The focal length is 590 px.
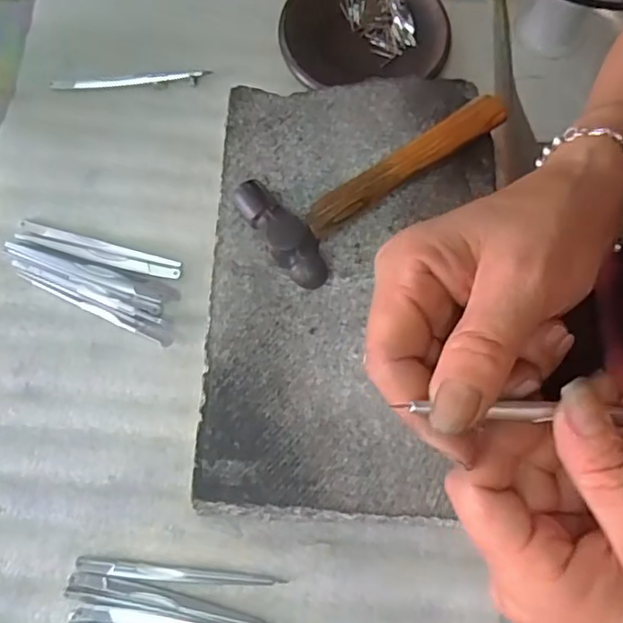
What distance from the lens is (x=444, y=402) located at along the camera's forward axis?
186mm

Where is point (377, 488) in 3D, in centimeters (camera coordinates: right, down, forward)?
(3.1, 8.2, 27.5)

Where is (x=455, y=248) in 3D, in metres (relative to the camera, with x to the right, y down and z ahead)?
(0.050, -0.022, 0.206)

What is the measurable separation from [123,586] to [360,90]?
0.986ft

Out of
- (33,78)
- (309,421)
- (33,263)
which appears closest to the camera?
(309,421)

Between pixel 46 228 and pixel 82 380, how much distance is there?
0.102m

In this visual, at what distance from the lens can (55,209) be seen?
1.230 ft

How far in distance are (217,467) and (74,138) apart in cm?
24.6

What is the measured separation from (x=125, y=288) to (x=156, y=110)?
0.425ft

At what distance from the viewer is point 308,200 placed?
320 mm

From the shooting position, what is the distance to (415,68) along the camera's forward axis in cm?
40.5

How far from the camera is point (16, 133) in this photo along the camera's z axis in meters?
0.394

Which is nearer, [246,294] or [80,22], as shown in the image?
[246,294]

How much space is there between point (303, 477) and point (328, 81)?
0.263 m

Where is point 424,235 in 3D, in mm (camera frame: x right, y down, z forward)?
(40, -27, 209)

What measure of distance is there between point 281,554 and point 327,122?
0.240 metres

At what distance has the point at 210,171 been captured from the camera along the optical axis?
1.282 ft

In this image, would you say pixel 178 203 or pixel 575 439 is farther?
pixel 178 203

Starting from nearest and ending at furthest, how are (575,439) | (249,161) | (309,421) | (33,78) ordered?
(575,439) < (309,421) < (249,161) < (33,78)

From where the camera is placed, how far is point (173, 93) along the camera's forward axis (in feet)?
1.333

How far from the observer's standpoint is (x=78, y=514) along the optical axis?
31.9cm

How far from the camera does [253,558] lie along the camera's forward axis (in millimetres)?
316
